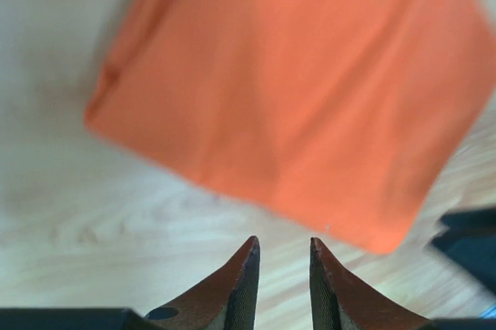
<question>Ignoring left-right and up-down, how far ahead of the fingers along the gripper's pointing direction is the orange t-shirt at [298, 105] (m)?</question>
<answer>Roughly 0.076 m</answer>
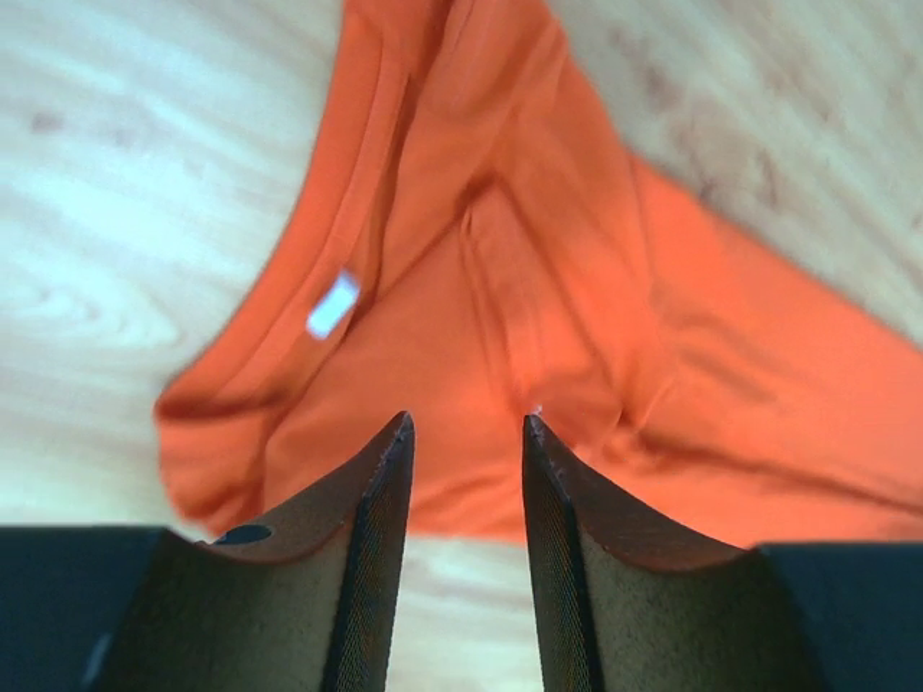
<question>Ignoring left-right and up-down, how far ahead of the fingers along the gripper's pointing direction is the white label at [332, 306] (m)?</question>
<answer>Roughly 0.084 m</answer>
